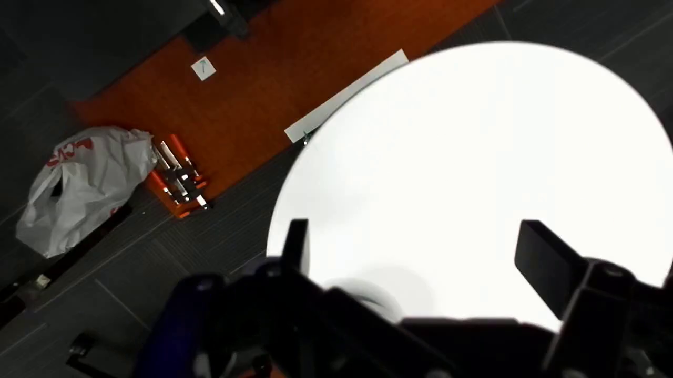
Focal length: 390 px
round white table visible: true
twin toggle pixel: not found
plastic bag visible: true
